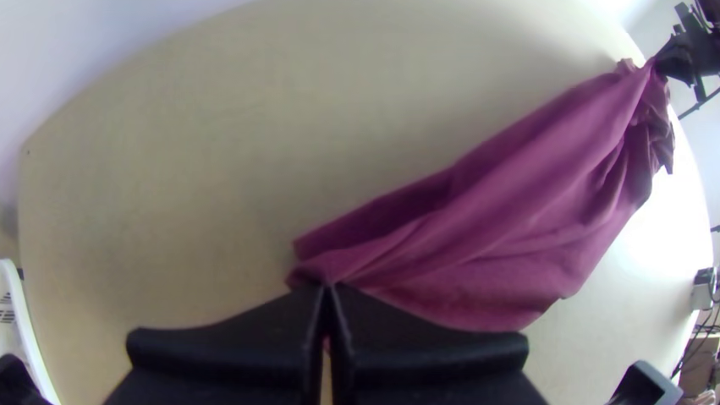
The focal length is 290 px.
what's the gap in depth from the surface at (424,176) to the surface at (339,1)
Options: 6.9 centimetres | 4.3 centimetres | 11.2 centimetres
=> 4.3 centimetres
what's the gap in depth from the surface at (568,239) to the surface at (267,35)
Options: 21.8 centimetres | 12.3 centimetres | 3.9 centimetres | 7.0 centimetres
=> 3.9 centimetres
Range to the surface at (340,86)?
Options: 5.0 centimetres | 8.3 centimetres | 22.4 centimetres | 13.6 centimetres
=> 22.4 centimetres
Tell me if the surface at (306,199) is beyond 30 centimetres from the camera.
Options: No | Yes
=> No
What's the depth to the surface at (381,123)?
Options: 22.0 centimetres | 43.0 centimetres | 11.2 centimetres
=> 22.0 centimetres
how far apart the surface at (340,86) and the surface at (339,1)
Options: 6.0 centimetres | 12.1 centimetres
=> 12.1 centimetres
